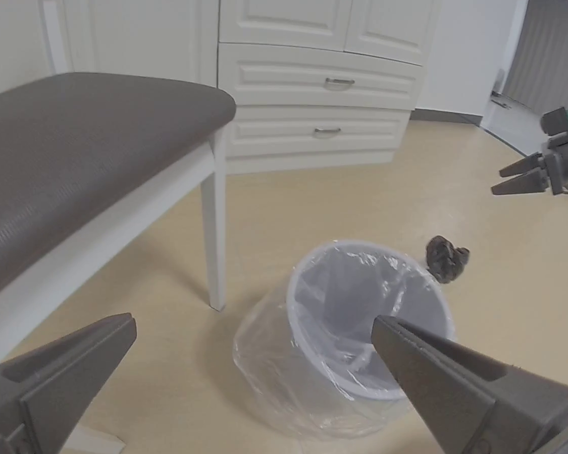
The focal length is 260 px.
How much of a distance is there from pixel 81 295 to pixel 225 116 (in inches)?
20.99

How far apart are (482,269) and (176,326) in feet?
2.889

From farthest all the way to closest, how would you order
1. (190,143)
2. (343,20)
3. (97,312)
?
(343,20)
(97,312)
(190,143)

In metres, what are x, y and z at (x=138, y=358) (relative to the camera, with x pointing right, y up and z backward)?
(-0.264, -0.257, -0.428)

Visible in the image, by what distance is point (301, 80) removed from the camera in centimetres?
73.0

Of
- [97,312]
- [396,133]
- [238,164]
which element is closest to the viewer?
[97,312]

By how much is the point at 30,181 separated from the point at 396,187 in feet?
3.588

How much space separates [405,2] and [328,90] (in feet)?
1.375

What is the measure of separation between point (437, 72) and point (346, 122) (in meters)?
1.279

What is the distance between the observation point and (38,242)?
0.329ft

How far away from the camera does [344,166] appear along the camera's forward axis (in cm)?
107.2

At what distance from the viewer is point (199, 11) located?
50.0 cm

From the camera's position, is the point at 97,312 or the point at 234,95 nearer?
the point at 97,312

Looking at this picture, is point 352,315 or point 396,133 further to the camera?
point 396,133

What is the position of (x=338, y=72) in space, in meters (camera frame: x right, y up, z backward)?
(0.184, 0.486, -0.747)

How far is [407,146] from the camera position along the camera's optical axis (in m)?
1.351

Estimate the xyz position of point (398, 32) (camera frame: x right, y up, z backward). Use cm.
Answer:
(41.5, 64.6, -71.7)

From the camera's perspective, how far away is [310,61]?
69.5 centimetres

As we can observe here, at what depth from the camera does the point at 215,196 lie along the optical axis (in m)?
0.333

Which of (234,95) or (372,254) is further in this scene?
(234,95)

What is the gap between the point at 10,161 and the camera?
0.115m

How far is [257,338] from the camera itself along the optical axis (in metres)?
0.322

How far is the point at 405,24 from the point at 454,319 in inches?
36.18
